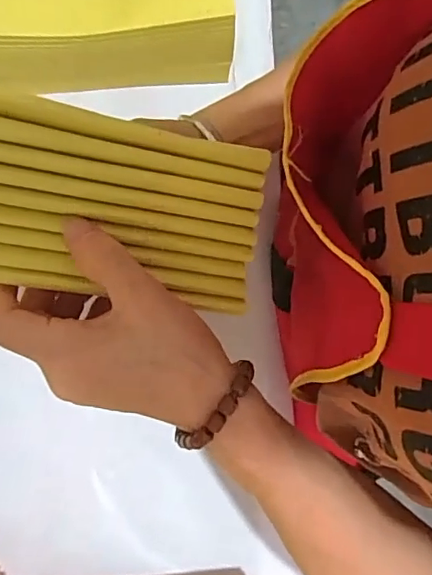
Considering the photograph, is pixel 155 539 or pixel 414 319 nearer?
pixel 414 319

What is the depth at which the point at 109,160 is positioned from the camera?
251mm

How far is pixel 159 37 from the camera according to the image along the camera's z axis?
0.383m

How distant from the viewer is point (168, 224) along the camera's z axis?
0.263 metres

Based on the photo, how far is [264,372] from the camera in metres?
0.394

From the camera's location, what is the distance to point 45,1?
37.4cm

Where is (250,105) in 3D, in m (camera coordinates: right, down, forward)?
(0.024, -0.130, 0.368)

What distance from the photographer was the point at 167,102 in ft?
1.534

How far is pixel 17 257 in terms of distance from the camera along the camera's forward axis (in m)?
0.247

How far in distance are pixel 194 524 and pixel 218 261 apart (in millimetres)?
255

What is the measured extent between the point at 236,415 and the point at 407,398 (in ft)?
0.257

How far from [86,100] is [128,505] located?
33.6 cm

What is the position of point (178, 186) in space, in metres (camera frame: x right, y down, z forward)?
(-0.019, -0.051, 0.260)

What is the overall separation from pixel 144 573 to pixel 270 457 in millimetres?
234

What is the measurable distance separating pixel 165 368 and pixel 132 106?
12.03 inches

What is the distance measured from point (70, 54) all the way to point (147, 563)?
1.285 ft

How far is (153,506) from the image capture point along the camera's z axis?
43.4 centimetres

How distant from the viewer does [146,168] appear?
0.256m

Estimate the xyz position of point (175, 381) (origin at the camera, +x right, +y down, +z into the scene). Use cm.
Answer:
(-1.8, 4.0, 24.2)
